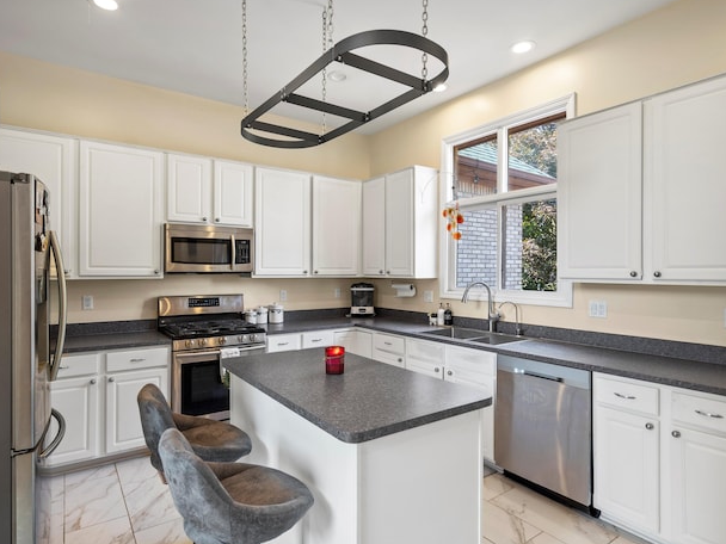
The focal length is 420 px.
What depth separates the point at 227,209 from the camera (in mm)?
3804

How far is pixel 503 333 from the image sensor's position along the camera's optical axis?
3.56 meters

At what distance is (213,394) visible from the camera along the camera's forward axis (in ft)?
11.2

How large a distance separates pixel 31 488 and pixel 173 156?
266 cm

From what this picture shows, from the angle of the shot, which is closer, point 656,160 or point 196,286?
point 656,160

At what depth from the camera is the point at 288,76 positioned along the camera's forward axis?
3596 millimetres

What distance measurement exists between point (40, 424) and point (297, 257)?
8.88ft

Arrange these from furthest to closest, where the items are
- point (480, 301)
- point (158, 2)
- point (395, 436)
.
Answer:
point (480, 301)
point (158, 2)
point (395, 436)

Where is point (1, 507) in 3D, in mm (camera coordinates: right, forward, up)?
(-1342, 1552, -875)

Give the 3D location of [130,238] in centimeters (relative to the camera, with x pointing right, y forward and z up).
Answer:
(-186, 335, 27)

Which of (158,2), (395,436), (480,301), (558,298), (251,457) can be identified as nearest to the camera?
(395,436)

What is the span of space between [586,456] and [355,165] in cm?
379

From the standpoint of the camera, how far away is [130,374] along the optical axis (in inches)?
122

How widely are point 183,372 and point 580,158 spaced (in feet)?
10.6

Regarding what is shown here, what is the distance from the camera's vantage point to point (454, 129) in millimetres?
4039

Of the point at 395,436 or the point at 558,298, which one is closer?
the point at 395,436

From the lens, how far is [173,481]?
130 cm

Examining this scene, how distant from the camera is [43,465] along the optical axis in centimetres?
181

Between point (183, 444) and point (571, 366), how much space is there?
213cm

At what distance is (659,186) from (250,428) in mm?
2599

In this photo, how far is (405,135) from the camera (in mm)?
4624

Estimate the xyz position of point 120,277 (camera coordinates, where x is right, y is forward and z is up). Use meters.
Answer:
(-1.93, 3.32, -0.04)
